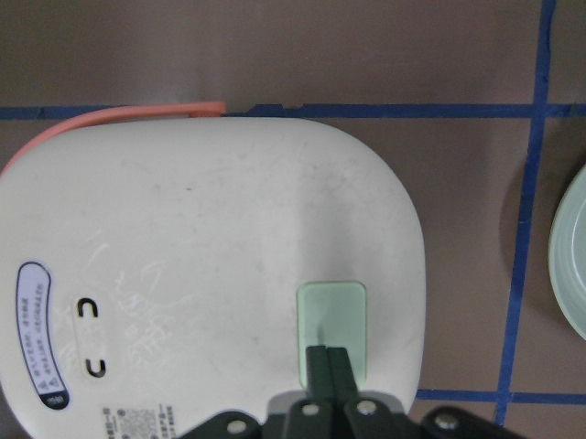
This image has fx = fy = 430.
how far is it the green button at pixel (331,310) to the point at (89,342)
(in cm) Round it. Just the number. 10
how far is it the point at (152,370) to the point at (273,305)
(in cm) Round it. Just the number. 6
how far is it the point at (72,153) to the point at (252,295)
(in cm) Round it. Just the number. 9
how far is it the point at (426,111) to the point at (88,229)
(in cm) Round it. Just the number. 25
In this image, which is closer: the green button at pixel (331,310) or the point at (426,111)? green button at pixel (331,310)
